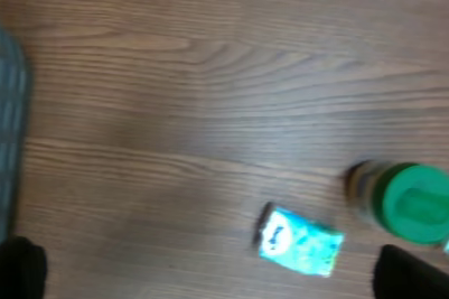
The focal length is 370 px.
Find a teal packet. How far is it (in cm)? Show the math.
Location: (298, 242)
Opposite edges: (260, 228), (335, 259)
Size in the image = sqrt((335 - 260)^2 + (259 - 228)^2) = 81 px
Physical size ≈ 7.8 cm
Depth = focal length * physical size / size in the image = 370 * 7.8 / 81 = 35.6 cm
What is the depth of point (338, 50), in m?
0.39
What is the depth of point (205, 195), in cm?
38.1
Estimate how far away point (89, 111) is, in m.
0.39
